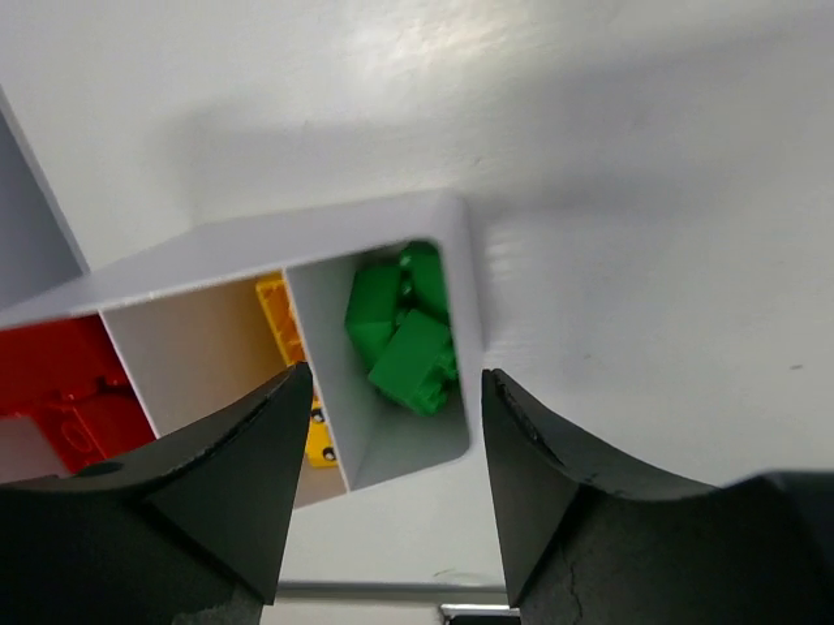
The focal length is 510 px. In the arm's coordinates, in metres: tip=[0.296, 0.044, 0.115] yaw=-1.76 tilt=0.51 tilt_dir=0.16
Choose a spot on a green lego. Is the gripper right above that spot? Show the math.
Green lego: pixel (421, 263)
Spot straight below the gripper: (427, 308)
Offset right in the picture ≈ -0.005 m
Offset up in the picture ≈ 0.014 m
Picture right, in the arm's axes = (cos(yaw), sin(yaw)) = (cos(-1.76), sin(-1.76)) = (-0.188, -0.982)
Picture up, in the arm's axes = (-sin(yaw), cos(yaw)) = (0.982, -0.188)
Move = offset right · picture right + offset up · picture up = -0.005 · (-0.188, -0.982) + 0.014 · (0.982, -0.188) = (0.015, 0.002) m
Target = tip + move = (0.296, 0.044) + (0.015, 0.002) = (0.311, 0.046) m
Distance to move = √(0.015² + 0.002²) = 0.015 m
Lined up (within 0.02 m)? 0.015 < 0.02, so yes
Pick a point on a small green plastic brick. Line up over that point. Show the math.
Small green plastic brick: pixel (415, 370)
Spot straight below the gripper: (427, 308)
Offset right in the picture ≈ -0.002 m
Offset up in the picture ≈ -0.019 m
Picture right, in the arm's axes = (cos(yaw), sin(yaw)) = (cos(-1.76), sin(-1.76)) = (-0.188, -0.982)
Picture up, in the arm's axes = (-sin(yaw), cos(yaw)) = (0.982, -0.188)
Move = offset right · picture right + offset up · picture up = -0.002 · (-0.188, -0.982) + (-0.019) · (0.982, -0.188) = (-0.018, 0.006) m
Target = tip + move = (0.296, 0.044) + (-0.018, 0.006) = (0.278, 0.050) m
Distance to move = √((-0.018)² + 0.006²) = 0.019 m
Lined up to begin with (within 0.02 m)? 0.019 < 0.02, so yes
